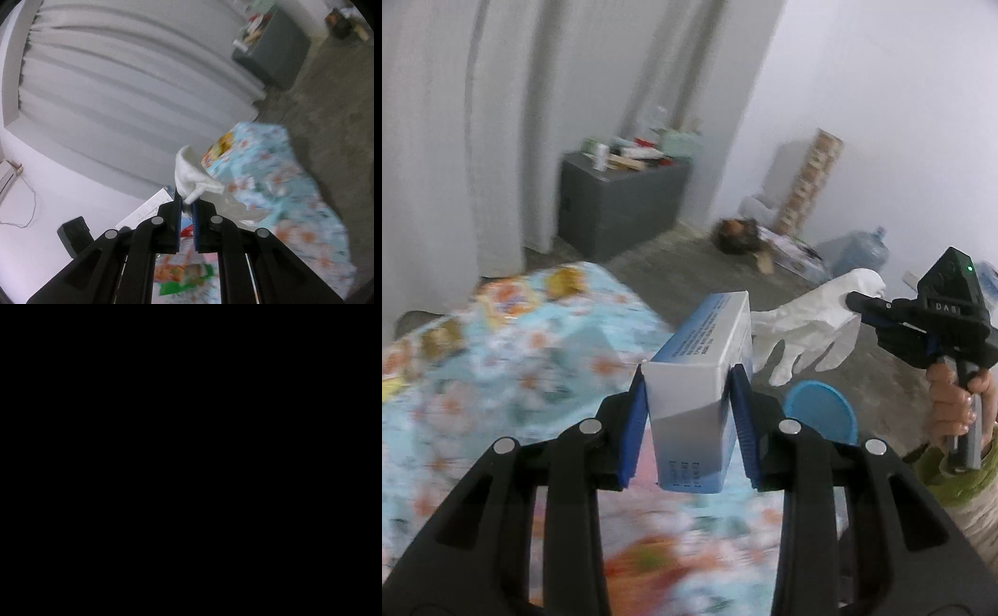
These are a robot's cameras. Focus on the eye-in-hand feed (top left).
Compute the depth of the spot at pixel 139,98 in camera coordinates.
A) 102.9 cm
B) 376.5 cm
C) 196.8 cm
A)

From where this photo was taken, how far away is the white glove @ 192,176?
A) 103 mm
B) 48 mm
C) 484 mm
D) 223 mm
A)

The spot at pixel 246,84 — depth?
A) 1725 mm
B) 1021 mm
B)

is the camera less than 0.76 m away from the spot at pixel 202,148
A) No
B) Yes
A)

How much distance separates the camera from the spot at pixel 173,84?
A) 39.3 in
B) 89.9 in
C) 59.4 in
A)

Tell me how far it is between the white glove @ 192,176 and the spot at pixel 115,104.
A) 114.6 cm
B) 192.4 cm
A)

